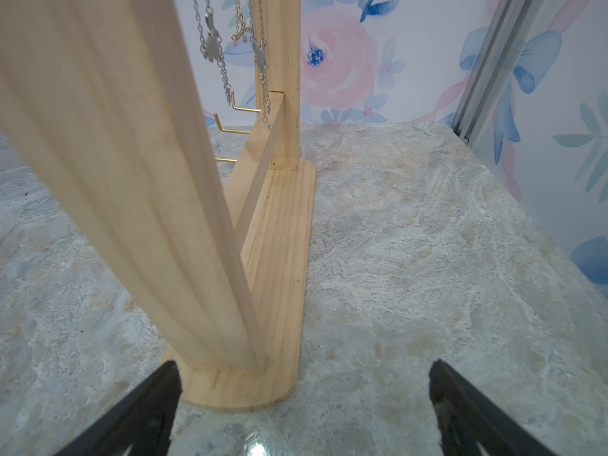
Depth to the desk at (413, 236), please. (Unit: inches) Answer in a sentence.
The desk at (413, 236) lies at roughly 9.9 inches from the camera.
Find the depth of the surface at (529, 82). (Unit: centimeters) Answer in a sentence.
The surface at (529, 82) is at a depth of 31.0 centimeters.
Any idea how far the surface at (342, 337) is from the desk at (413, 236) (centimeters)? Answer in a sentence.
The desk at (413, 236) lies at a distance from the surface at (342, 337) of about 12.3 centimeters.
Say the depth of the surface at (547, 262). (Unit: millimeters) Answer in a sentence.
The camera sees the surface at (547, 262) at a depth of 231 millimeters.
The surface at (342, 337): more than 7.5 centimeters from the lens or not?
yes
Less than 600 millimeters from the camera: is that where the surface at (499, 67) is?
yes
